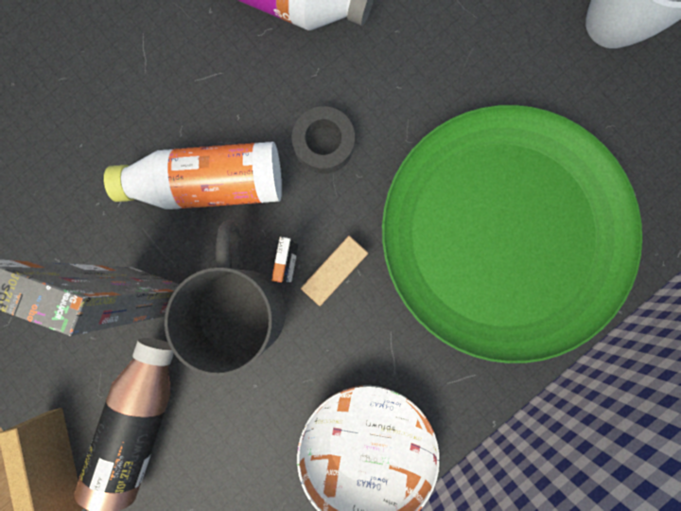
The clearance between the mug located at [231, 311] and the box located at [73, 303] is 9 mm.
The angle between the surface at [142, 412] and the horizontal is 36°.
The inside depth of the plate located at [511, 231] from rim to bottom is 17 mm.
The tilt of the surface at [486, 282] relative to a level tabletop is 0°.
